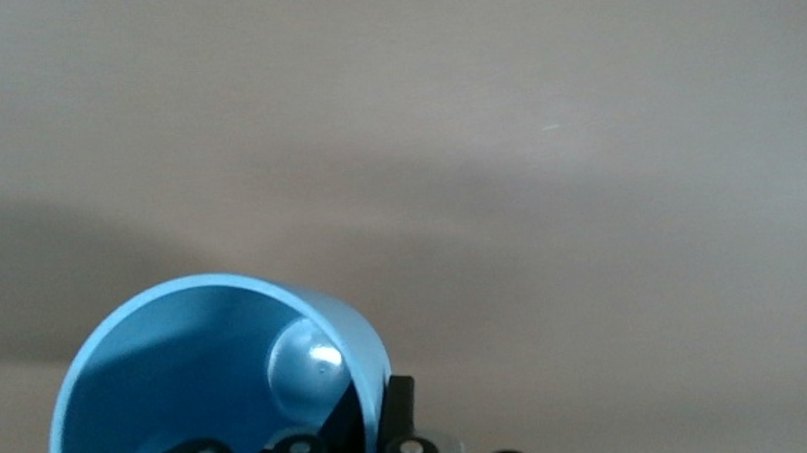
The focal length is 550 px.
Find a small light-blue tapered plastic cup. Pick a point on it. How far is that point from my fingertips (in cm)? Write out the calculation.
Where the fingertips would meet: at (377, 430), depth ≈ 16.4 cm
Small light-blue tapered plastic cup: at (232, 358), depth ≈ 19.0 cm
Forward = object depth − fingertip depth = 19.0 − 16.4 = 2.6 cm
Right of the fingertips ≈ -5.2 cm
Down from the fingertips ≈ -1.5 cm
Total distance = √(forward² + right² + down²) = √(2.6² + (-5.2)² + (-1.5)²) = 6.0 cm
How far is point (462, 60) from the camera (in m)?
0.32
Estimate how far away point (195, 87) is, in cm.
27.7
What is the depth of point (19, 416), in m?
0.28
